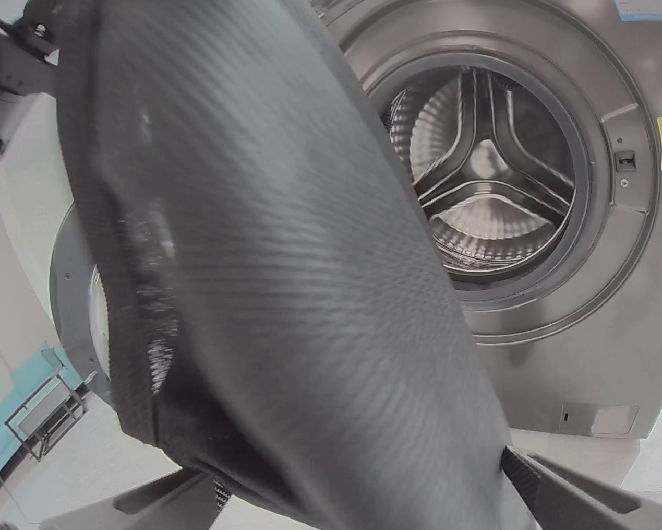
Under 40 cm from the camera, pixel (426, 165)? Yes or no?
no
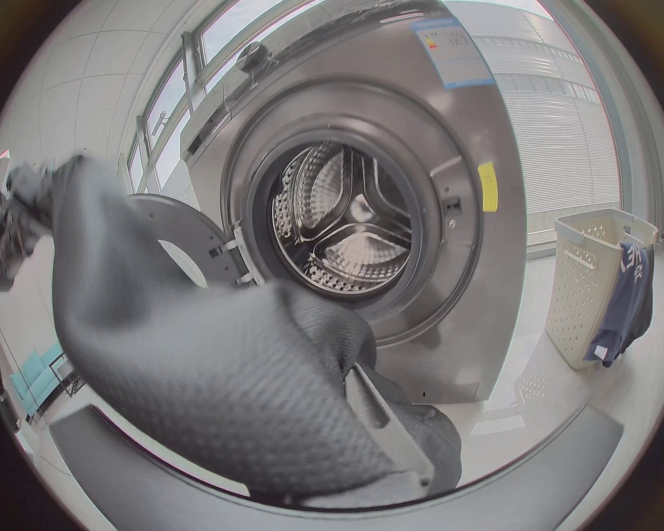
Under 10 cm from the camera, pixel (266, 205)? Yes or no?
no
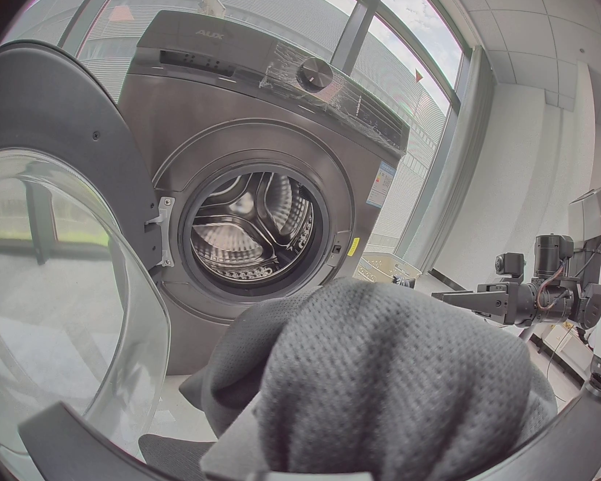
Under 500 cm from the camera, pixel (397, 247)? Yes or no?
yes
